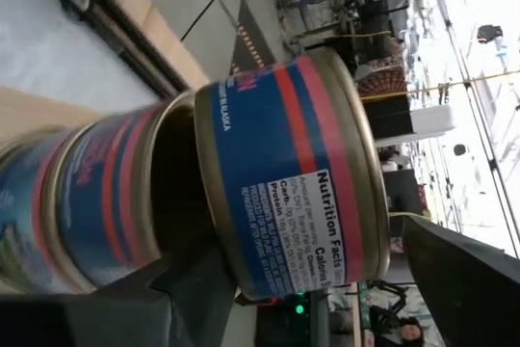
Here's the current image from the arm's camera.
jaws-to-blue-and-red-labelled tin seen at (291, 167) translation: Left 1.3 cm, up 3.0 cm, back 2.1 cm.
